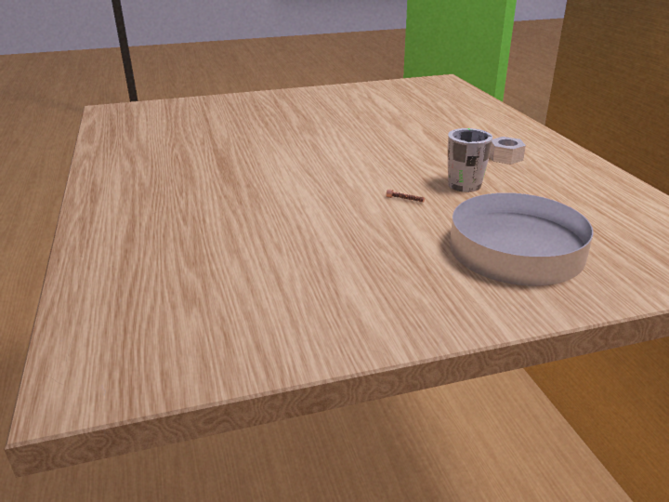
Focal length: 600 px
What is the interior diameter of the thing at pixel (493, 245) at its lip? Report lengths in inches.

5

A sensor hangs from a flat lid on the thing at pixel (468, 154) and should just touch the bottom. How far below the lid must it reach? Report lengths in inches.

2

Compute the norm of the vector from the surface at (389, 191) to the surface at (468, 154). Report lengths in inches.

4

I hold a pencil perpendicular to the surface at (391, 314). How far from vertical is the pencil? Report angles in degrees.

0

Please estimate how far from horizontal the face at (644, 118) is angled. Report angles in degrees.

90

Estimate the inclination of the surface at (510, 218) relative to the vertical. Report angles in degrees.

90

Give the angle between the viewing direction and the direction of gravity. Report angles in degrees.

59

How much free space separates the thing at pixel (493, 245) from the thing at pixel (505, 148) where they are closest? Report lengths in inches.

6

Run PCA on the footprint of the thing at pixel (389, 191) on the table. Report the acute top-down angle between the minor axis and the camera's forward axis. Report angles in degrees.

26

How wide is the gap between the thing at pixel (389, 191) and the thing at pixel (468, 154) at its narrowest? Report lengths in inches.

2

